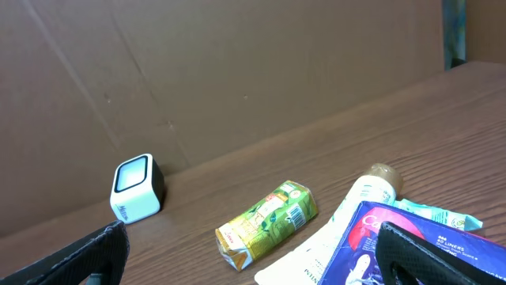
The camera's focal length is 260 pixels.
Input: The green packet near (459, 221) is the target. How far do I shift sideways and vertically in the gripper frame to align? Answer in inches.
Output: The alignment correction needed for the green packet near (459, 221) in the gripper's own frame is 7.7in to the right and 3.8in down.
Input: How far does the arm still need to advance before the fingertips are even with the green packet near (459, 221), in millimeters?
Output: 115mm.
